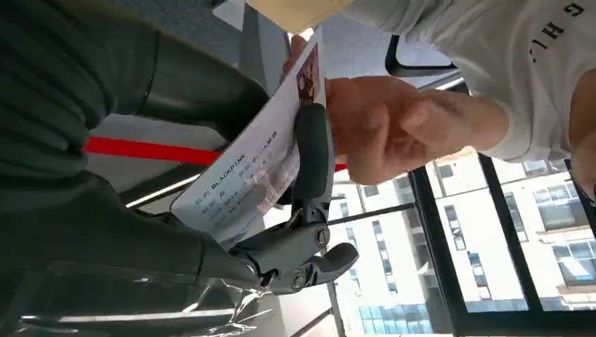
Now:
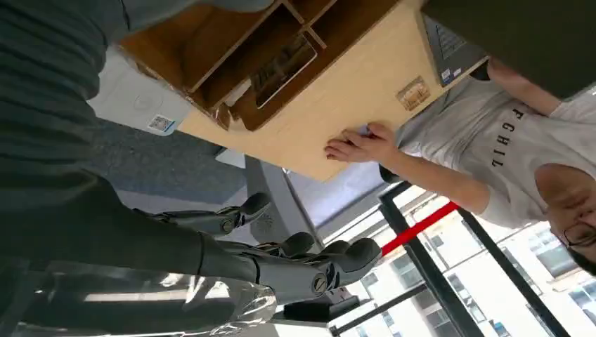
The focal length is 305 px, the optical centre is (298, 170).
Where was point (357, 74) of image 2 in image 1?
out of view
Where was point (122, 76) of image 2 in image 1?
out of view
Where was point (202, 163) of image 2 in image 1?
[198, 16]
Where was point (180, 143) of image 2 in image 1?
out of view
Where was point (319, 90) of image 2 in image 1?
out of view
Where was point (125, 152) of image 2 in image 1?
out of view
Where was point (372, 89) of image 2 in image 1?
out of view
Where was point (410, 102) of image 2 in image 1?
out of view
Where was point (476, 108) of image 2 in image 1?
out of view
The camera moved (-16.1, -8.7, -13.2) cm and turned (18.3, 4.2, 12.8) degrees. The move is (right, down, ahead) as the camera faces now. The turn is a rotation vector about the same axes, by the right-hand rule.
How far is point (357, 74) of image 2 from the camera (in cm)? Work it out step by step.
Match in image 1: out of view, so can't triangulate
Depth ≈ 49.0 cm
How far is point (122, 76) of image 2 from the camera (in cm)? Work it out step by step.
Match in image 1: out of view, so can't triangulate
Depth ≈ 28.7 cm
